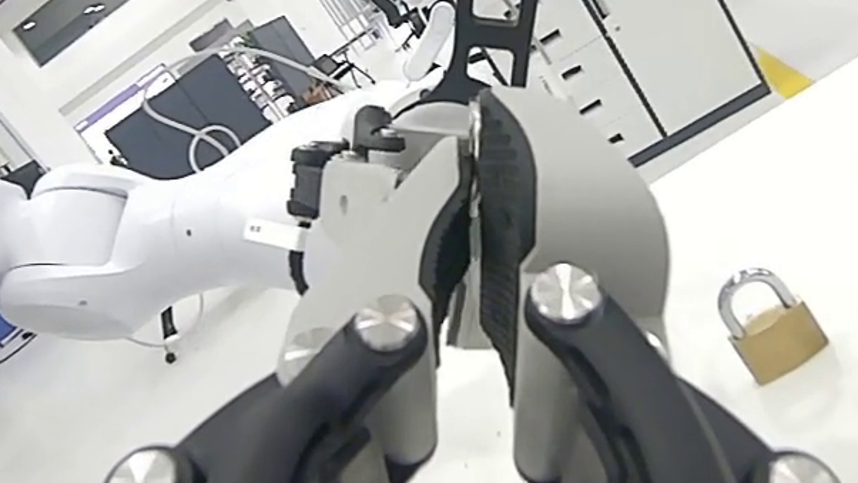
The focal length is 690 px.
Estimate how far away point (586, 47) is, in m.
2.228
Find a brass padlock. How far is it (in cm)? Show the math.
Location: (776, 339)
Edge pixels: (733, 341), (798, 300)
Span in the image = sqrt((798 - 733)^2 + (341 - 300)^2) = 77 px
Actual span: about 4.0 cm
Distance = focal length * actual span / span in the image = 690 * 4.0 / 77 = 35.8 cm
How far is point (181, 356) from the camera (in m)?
3.414
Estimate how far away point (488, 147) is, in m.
0.115
